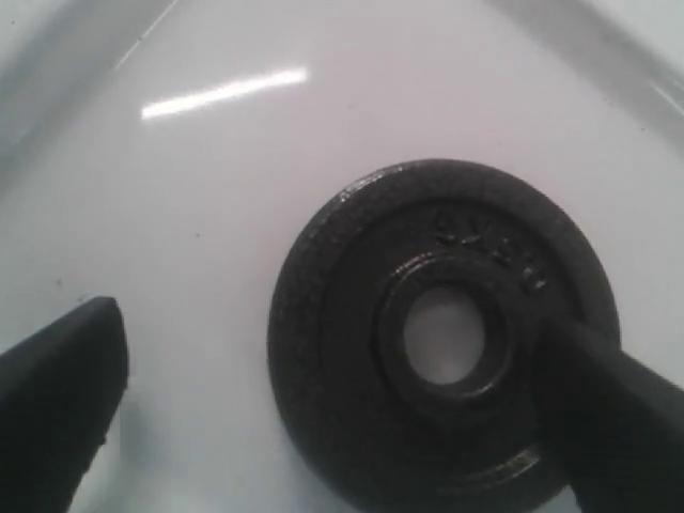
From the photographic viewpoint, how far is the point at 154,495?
11.9cm

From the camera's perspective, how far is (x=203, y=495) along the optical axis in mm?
120

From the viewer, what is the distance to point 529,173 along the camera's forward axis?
140 millimetres

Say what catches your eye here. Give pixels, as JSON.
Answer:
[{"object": "tray", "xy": [215, 214]}]

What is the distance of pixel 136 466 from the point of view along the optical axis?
0.120m

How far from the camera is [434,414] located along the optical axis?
11.4 centimetres

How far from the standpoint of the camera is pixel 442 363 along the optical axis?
0.425 ft

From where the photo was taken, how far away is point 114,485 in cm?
11.9

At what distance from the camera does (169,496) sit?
120 mm
